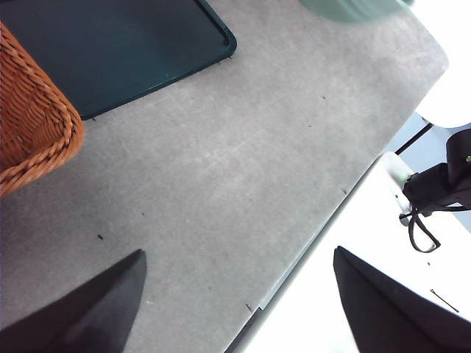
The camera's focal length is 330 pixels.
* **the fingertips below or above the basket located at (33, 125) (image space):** below
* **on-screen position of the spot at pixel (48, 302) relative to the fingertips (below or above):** below
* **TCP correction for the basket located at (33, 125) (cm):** left: 17.5, then up: 1.3
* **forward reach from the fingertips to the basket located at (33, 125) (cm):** 17.4
